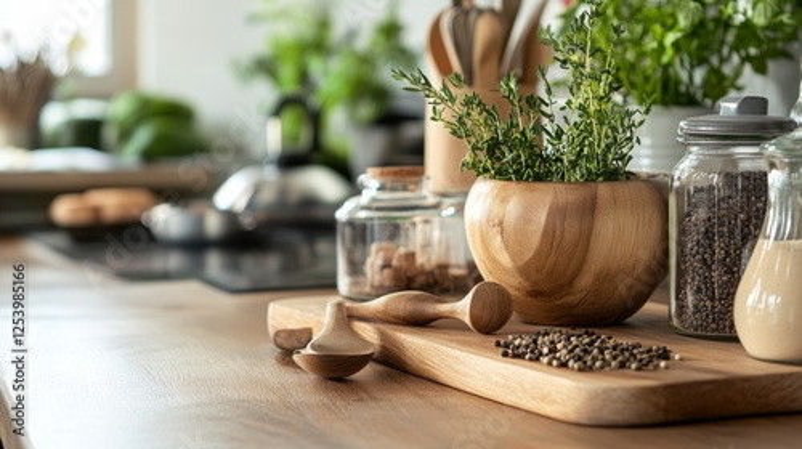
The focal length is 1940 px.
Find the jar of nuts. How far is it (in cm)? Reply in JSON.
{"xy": [401, 238], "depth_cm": 159.3}
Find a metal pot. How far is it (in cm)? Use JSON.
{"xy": [284, 182], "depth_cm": 260.0}
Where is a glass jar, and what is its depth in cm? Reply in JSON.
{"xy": [717, 212], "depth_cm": 132.7}
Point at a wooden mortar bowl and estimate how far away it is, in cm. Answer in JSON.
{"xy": [570, 246], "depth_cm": 134.1}
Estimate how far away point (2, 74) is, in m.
3.486
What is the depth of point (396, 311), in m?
1.396
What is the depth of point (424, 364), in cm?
133.6
